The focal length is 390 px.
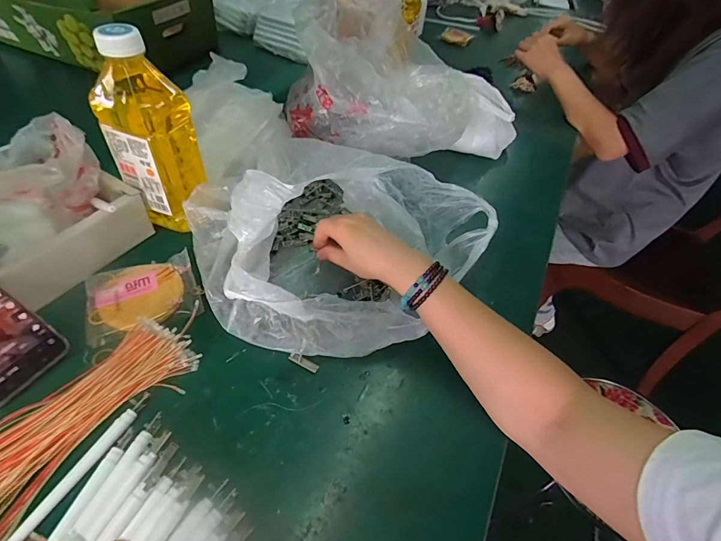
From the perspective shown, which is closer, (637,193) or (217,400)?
(217,400)

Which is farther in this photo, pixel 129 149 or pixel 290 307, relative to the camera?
pixel 129 149

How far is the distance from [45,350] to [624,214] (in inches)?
44.56

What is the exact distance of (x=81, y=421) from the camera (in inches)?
13.21

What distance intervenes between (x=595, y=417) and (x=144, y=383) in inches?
15.20

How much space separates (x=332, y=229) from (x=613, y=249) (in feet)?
2.928

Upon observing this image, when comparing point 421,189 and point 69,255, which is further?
point 421,189

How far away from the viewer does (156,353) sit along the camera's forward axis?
0.376 metres

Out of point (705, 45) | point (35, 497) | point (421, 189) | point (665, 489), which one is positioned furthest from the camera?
point (705, 45)

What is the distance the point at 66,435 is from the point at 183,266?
0.197 meters

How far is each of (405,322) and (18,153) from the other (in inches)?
20.37

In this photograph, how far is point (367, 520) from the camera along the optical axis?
31.2cm

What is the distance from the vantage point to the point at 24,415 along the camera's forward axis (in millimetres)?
330

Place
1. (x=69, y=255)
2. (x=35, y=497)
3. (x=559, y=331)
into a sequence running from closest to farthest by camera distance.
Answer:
(x=35, y=497), (x=69, y=255), (x=559, y=331)

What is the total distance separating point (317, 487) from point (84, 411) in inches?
8.33

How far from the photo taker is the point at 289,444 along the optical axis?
345 millimetres

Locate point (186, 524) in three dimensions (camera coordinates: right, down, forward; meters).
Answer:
(-0.128, 0.186, 0.288)

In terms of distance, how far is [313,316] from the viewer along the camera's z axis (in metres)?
0.384

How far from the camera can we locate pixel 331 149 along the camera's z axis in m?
0.509

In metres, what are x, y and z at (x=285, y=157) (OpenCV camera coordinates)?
(-0.095, -0.143, 0.493)

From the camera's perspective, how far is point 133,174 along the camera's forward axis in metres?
0.454

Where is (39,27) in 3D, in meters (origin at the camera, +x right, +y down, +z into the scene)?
(-0.614, -0.465, 0.748)

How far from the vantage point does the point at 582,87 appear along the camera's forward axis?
2.582 ft
